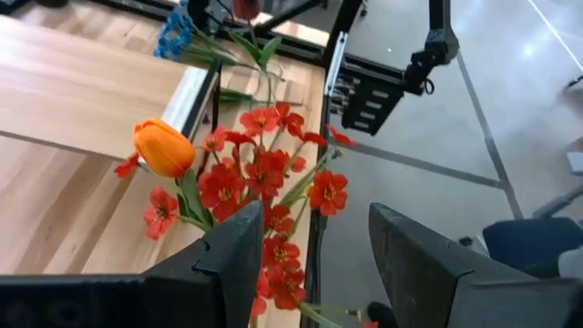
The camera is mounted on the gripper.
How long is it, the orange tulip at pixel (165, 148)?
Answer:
~4.3cm
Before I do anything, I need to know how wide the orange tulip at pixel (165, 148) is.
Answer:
~2.9cm
